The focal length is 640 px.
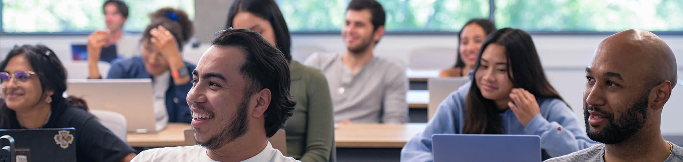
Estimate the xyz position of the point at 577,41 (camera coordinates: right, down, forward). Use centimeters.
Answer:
(238, -40, 639)

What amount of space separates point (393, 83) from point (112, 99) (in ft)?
5.01

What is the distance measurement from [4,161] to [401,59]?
11.2ft

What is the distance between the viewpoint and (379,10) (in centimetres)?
381

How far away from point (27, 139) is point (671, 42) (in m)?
6.05

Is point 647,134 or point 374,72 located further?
point 374,72

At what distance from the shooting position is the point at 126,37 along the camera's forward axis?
5.79 m

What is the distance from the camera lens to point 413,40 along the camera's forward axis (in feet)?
21.7

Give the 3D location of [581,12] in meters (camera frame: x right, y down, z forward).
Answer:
(2.42, -0.69, 6.41)

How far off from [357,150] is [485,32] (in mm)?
1197

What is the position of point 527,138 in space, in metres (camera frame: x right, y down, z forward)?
(0.52, 0.16, 1.77)

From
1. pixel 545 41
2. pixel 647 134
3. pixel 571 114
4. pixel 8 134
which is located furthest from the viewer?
pixel 545 41

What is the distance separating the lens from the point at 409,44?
659 cm

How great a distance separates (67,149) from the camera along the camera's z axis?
175cm

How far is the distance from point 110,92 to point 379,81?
1473 mm

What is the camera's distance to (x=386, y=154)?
111 inches

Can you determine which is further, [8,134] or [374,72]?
[374,72]

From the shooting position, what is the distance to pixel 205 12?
21.0 ft

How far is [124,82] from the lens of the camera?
274cm

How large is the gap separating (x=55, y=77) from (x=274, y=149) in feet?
3.31

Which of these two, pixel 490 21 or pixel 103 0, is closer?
pixel 490 21

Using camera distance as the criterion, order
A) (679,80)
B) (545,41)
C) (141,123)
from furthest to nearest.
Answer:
(545,41) > (679,80) > (141,123)

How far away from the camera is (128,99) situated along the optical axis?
9.09 feet
